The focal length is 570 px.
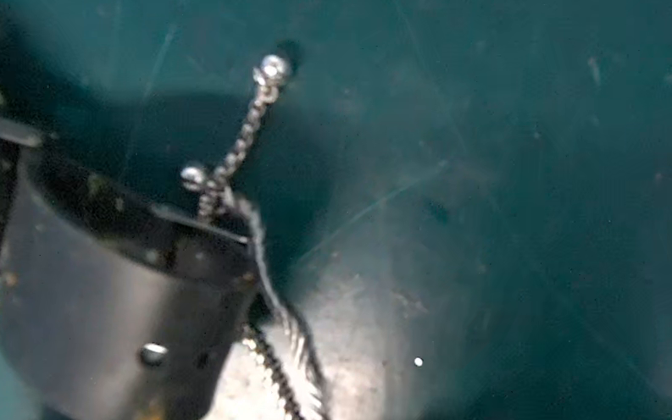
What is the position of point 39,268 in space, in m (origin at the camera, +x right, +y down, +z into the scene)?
(-0.037, 0.008, 0.083)

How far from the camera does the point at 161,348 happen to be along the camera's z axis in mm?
78

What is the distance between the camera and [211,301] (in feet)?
0.258

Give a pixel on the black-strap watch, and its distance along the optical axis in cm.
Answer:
(73,302), 8.0 cm

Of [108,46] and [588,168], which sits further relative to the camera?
[108,46]

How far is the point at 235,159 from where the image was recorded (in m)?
0.102

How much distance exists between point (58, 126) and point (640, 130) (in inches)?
3.84

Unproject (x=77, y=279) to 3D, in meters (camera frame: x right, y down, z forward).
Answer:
(-0.031, 0.009, 0.080)

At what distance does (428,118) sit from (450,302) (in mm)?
29

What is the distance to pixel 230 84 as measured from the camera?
4.03 inches

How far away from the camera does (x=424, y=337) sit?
3.79 inches

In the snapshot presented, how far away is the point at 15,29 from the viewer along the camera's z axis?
4.39 inches

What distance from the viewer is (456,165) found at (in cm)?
9.3

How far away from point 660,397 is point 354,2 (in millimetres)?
79

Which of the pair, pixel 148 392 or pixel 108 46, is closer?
pixel 148 392

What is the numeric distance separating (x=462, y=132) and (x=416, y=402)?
1.74 inches

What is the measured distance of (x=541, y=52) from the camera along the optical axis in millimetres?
87
